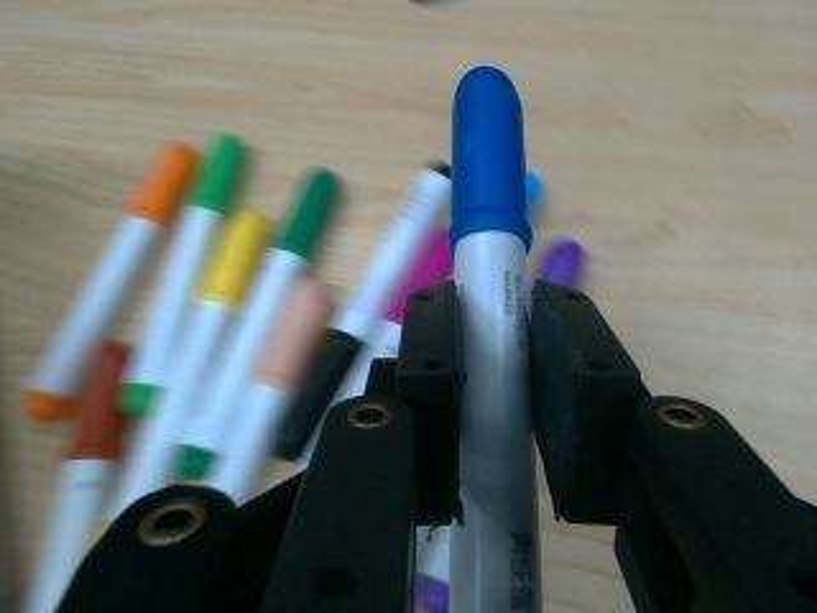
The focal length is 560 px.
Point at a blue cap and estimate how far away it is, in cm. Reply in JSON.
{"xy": [488, 146], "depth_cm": 12.1}
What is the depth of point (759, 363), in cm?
19.1
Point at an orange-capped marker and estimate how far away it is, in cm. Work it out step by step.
Pixel: (111, 287)
Endpoints: (39, 419), (180, 145)
Size in the image = sqrt((180 - 39)**2 + (419 - 145)**2) = 308 px
Physical size ~ 13.2 cm
Distance = focal length * physical size / size in the image = 560 * 13.2 / 308 = 24.0 cm
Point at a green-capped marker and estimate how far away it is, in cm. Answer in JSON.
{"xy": [218, 182], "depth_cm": 24.7}
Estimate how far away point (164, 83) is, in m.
0.31
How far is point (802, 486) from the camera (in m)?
0.17
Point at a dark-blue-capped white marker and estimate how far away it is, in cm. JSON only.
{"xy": [494, 542], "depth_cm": 8.2}
